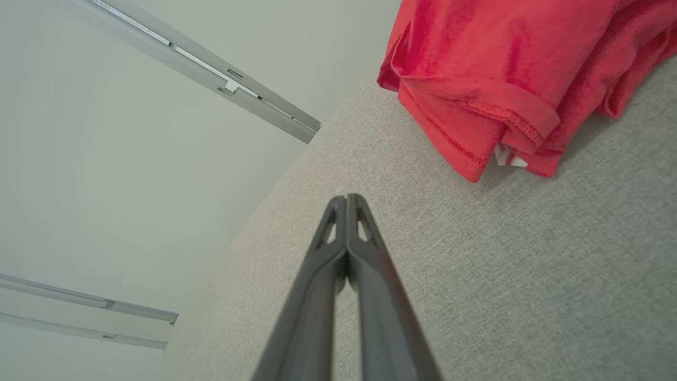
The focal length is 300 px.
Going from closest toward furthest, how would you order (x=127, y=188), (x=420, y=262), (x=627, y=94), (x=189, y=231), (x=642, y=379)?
(x=642, y=379) → (x=627, y=94) → (x=420, y=262) → (x=127, y=188) → (x=189, y=231)

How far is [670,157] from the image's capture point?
128 millimetres

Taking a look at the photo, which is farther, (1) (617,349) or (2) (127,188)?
(2) (127,188)

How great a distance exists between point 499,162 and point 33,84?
91.4 centimetres

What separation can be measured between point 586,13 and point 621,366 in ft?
0.487

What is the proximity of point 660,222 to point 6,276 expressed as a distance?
5.120 ft

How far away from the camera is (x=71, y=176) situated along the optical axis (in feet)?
2.572

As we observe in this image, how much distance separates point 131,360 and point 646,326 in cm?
138.5

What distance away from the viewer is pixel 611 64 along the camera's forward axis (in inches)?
5.11

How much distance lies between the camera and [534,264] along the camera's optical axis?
6.20 inches

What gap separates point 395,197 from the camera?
252 mm

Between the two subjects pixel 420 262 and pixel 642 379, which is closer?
pixel 642 379

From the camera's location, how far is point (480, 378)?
159 millimetres

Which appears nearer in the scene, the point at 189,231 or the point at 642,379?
the point at 642,379

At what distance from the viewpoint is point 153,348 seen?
112.6 centimetres

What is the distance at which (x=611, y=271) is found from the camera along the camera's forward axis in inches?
5.23

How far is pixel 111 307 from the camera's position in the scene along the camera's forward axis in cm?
114.4

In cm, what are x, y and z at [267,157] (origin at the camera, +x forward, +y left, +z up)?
(83.7, 19.8, 9.2)

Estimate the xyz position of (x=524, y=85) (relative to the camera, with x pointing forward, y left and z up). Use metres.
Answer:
(0.138, -0.087, 0.049)

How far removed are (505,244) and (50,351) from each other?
4.424 feet

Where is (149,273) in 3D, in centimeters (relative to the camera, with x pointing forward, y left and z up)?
(107.5, 67.7, -29.9)

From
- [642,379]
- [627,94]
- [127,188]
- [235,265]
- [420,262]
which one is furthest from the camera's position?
[127,188]

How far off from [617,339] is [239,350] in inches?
13.82
